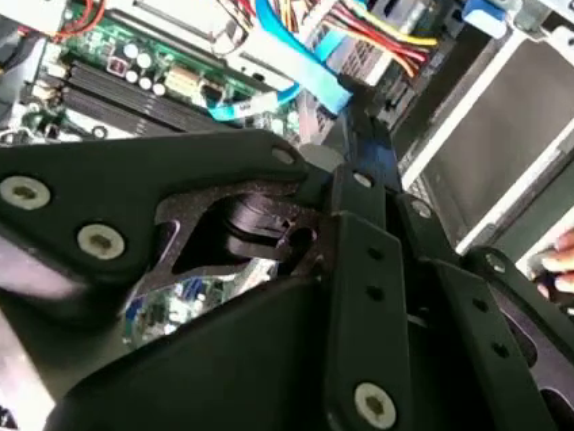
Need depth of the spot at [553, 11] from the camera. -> The camera is 19.5 cm from the spot at [553, 11].
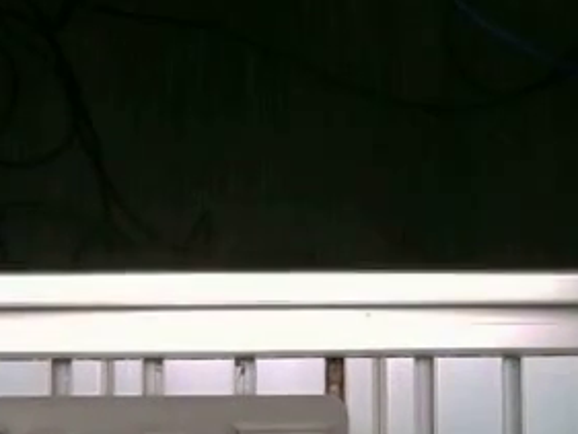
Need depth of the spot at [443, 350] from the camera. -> The camera is 36.0 cm from the spot at [443, 350].
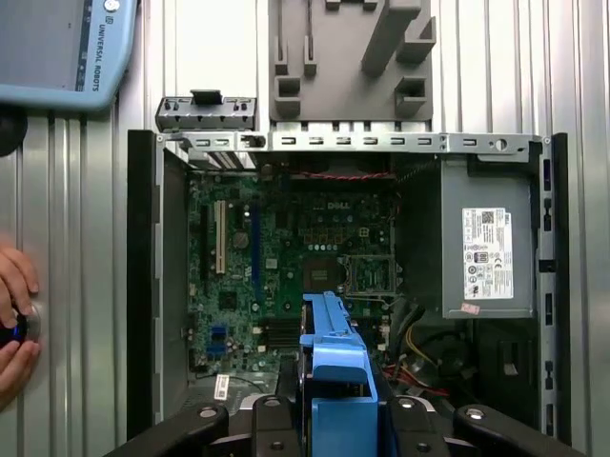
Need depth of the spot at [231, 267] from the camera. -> The camera is 45.2 cm from the spot at [231, 267].
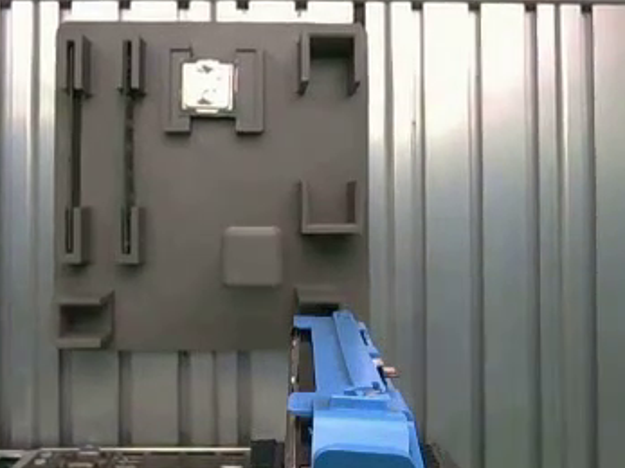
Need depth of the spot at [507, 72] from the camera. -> The camera is 48.3 cm from the spot at [507, 72].
